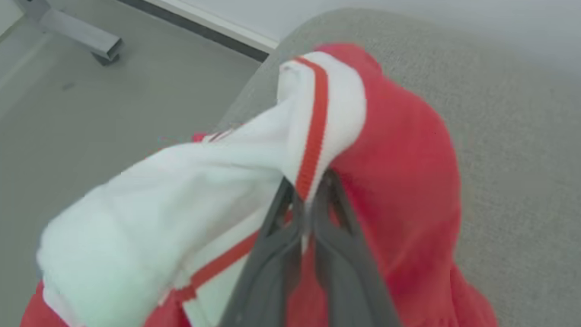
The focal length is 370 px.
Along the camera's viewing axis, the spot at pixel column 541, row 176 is 263 mm out.
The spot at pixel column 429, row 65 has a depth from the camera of 322 mm.
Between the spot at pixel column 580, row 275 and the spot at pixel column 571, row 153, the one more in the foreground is the spot at pixel column 580, row 275.
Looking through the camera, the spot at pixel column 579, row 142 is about 280 mm away.
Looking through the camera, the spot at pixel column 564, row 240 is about 237 mm away.
